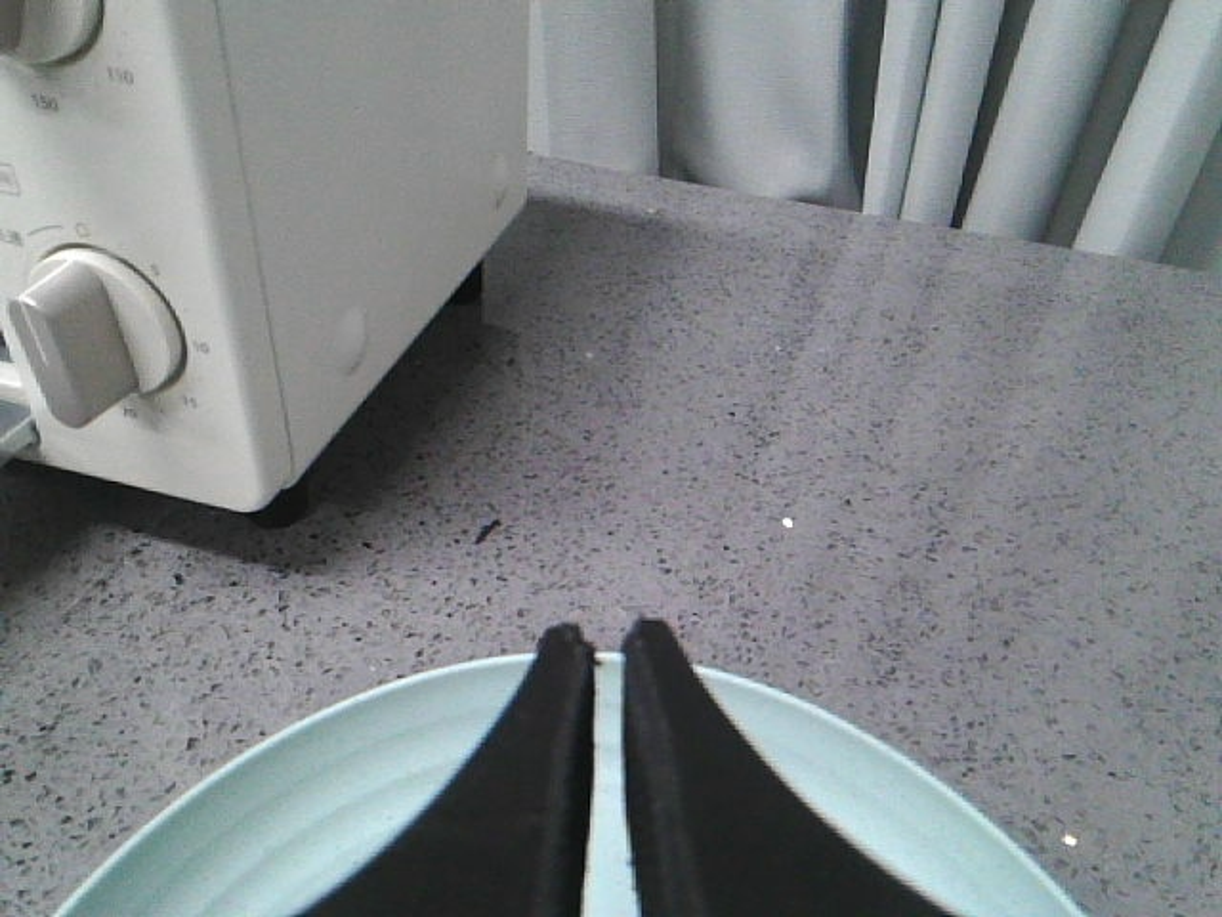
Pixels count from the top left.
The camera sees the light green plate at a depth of 18.9 centimetres.
